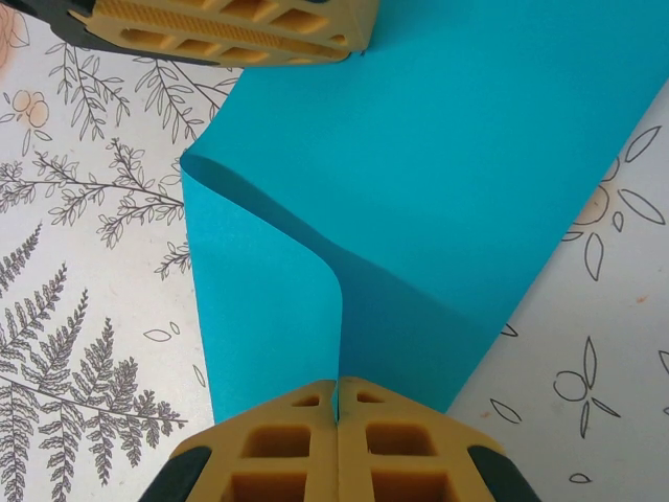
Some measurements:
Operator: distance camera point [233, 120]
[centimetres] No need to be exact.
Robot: 12 cm.
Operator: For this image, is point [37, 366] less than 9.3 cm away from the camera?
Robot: No.
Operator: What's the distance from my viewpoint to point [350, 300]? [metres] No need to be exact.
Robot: 0.10 m.
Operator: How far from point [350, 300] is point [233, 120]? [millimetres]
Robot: 62 mm.
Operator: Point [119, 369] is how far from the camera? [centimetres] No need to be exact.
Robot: 12 cm.
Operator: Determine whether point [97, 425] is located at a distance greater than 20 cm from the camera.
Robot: No.
